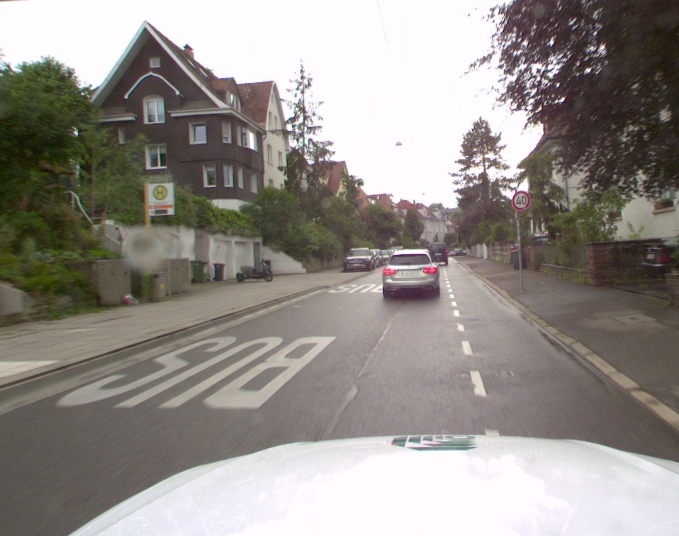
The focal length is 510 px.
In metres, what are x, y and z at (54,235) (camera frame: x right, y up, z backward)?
(-7.43, 0.92, -15.30)

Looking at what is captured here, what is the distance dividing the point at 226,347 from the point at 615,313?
21.6ft

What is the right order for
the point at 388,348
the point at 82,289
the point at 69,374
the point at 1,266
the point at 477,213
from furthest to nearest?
the point at 477,213 → the point at 82,289 → the point at 1,266 → the point at 388,348 → the point at 69,374

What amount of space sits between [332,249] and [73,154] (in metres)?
26.2

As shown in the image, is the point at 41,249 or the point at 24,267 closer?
the point at 24,267

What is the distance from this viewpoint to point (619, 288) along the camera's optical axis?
11.4 metres

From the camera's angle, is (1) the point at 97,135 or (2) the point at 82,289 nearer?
(2) the point at 82,289

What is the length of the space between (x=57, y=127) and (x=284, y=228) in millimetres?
22161

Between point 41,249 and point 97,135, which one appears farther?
point 97,135

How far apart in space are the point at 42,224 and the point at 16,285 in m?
2.95

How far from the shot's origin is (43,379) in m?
6.40

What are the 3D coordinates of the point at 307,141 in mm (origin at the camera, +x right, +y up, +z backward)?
(-2242, 10192, -42131)

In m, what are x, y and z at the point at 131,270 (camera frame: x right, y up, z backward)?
(-5.89, -0.03, -16.43)

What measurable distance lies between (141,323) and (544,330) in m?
7.40

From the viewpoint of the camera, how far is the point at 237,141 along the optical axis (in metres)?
38.4

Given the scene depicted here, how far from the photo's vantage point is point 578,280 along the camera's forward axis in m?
14.0

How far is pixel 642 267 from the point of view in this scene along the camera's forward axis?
504 inches

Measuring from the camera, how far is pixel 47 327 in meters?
10.7

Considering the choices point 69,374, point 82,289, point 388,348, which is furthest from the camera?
point 82,289

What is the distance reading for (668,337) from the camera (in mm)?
6181

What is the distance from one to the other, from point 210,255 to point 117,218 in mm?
7734

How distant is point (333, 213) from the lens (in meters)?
46.3

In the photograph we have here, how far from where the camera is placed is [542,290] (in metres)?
13.3
